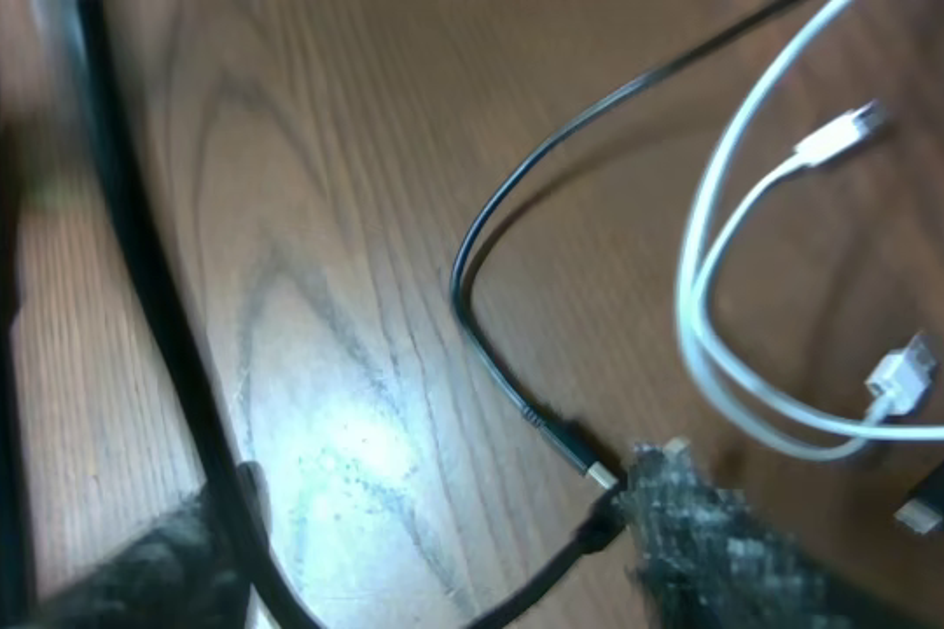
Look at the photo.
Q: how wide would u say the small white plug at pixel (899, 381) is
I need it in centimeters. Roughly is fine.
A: 2 cm
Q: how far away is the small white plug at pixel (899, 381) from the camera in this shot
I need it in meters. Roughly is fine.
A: 0.18 m
